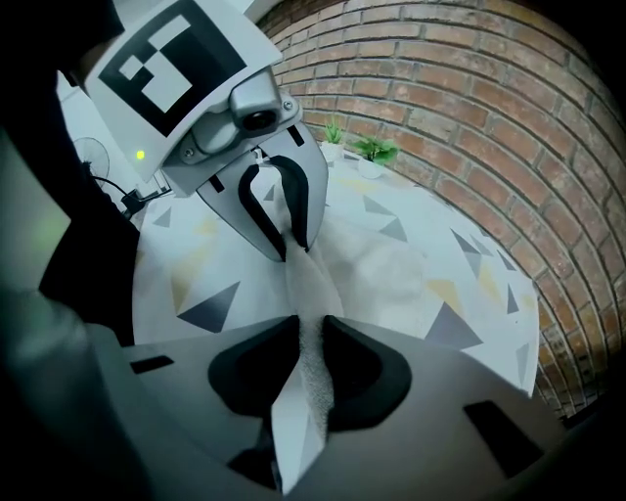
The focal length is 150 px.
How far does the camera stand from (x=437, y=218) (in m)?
0.244

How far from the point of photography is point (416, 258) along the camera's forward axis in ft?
0.588

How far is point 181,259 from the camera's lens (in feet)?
0.525

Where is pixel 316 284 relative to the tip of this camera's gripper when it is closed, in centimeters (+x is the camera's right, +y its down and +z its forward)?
(0.9, -1.8, 3.3)

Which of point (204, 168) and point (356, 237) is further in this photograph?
point (356, 237)

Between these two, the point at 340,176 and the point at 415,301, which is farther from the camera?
the point at 340,176

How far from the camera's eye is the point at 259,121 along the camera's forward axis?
0.064m

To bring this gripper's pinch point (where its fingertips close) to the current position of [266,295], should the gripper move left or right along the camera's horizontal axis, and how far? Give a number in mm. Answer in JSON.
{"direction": "left", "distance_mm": 41}

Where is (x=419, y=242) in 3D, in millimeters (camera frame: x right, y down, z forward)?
(161, -9, 200)

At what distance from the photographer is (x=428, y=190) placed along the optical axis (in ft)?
1.013

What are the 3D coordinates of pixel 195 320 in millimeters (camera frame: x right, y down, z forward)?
(-121, 74, 117)

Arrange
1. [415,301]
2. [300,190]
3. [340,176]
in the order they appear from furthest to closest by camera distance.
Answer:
[340,176], [415,301], [300,190]

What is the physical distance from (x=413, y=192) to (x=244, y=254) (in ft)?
1.231

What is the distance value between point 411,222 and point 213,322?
31.1 cm

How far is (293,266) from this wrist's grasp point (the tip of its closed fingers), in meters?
0.053

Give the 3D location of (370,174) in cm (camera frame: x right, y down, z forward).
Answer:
(13.0, -17.0, 31.2)

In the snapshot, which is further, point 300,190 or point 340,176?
point 340,176

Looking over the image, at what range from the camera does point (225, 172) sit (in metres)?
0.087

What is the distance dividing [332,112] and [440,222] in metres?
0.477

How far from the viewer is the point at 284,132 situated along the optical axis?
3.46 inches

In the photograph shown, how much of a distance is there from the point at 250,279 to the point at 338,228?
13.1 cm

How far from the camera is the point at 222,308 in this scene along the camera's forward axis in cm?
12.8

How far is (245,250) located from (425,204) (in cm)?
35.7

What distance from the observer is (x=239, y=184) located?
0.308 feet

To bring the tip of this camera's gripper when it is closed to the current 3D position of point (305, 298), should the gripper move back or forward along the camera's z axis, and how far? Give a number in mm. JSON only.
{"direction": "forward", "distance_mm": 27}

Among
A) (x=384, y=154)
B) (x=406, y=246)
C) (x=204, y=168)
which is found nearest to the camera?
(x=204, y=168)

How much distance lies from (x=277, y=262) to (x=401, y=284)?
146 millimetres
